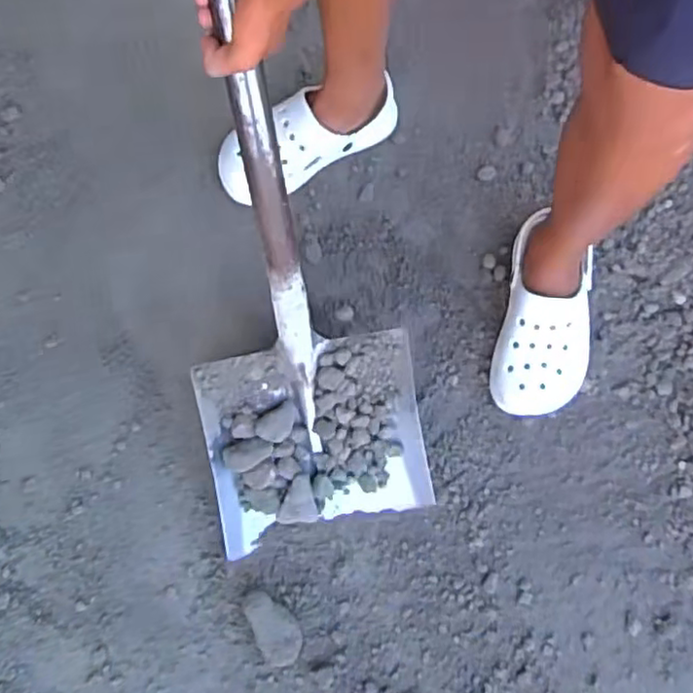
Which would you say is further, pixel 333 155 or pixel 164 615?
pixel 333 155

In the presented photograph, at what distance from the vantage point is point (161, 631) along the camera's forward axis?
72.1 cm

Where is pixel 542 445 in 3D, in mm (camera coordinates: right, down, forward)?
(234, 118, 795)

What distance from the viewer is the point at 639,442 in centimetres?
81.1

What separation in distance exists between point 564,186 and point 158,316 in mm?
484

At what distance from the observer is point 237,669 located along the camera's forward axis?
0.713 metres

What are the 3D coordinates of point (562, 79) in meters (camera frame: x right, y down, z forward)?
(0.289, -0.359, 0.894)

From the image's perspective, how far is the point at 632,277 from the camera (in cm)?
83.8

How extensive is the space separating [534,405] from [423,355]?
0.141 m

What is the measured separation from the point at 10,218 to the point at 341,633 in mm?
628

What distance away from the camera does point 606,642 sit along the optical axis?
2.492 feet

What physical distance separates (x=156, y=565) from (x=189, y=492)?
8.5 cm

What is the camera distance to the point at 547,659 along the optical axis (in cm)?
74.7

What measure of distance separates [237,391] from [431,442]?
0.772ft

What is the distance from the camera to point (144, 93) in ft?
2.819

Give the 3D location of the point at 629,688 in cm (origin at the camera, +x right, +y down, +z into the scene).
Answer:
(32.0, 38.7, 75.4)

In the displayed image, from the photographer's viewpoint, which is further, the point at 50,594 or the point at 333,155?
the point at 333,155

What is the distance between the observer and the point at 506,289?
824 mm

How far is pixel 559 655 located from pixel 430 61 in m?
0.767

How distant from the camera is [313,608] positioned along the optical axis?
732 mm

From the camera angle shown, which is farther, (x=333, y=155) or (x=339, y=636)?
(x=333, y=155)
